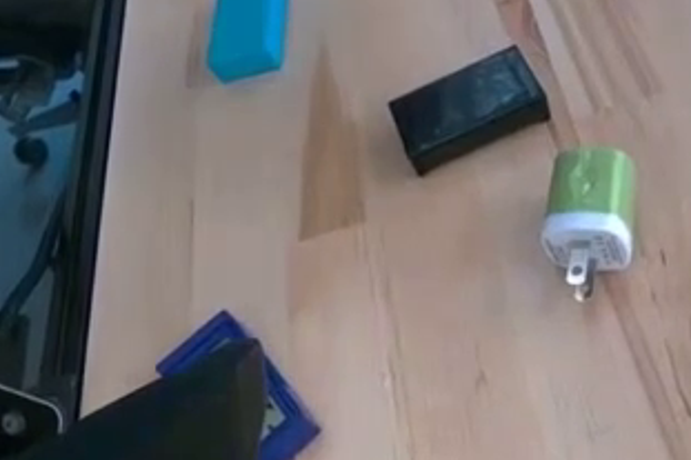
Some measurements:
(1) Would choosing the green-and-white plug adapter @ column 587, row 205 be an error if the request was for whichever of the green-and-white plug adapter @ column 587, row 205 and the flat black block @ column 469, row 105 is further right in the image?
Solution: No
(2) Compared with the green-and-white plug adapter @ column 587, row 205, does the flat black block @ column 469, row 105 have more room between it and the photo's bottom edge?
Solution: Yes
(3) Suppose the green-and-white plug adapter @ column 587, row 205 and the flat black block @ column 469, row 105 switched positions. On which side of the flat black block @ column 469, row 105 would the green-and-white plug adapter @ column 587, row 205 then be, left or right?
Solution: Left
